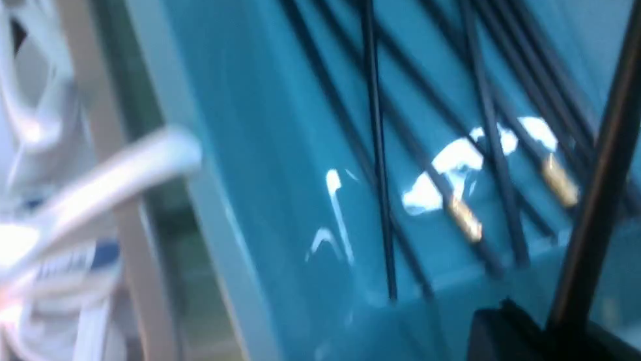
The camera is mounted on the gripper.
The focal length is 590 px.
the surface at (x=312, y=180) camera range (centimetres): 29.2
direct distance the surface at (x=130, y=151)–the surface at (x=312, y=180) (centimetres): 9.7
the surface at (x=130, y=151) distance to camera (centimetres): 22.3
estimated depth of the surface at (x=503, y=231) (centimetres): 27.3
the surface at (x=603, y=14) observed depth (centimetres): 26.6
nearer item, the surface at (x=634, y=314) vs the surface at (x=582, y=103): surface at (x=634, y=314)
the surface at (x=188, y=83) range from camera (centimetres): 22.7
direct distance the surface at (x=634, y=314)–the surface at (x=188, y=83) (centimetres): 17.8
